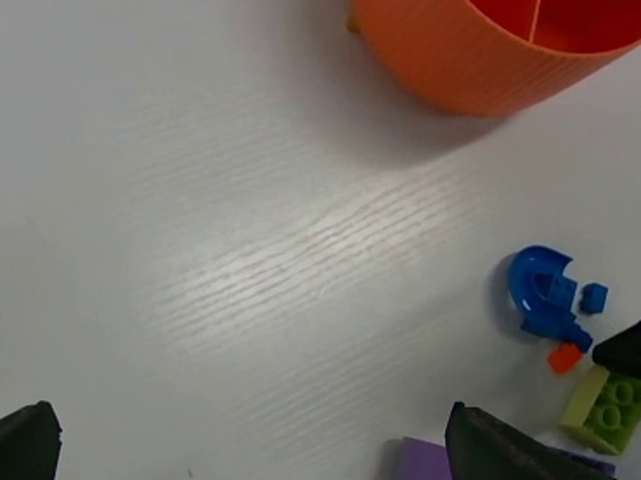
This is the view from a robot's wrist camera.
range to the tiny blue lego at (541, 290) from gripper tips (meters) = 0.275
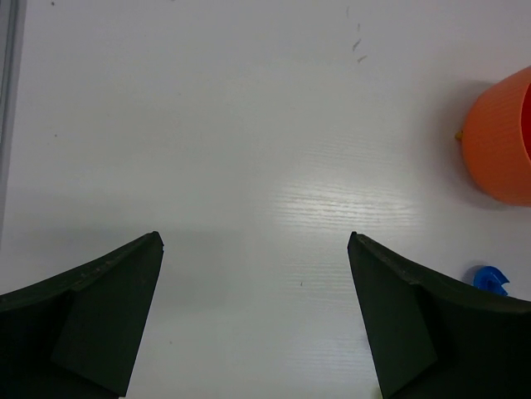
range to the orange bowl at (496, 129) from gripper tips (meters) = 0.289
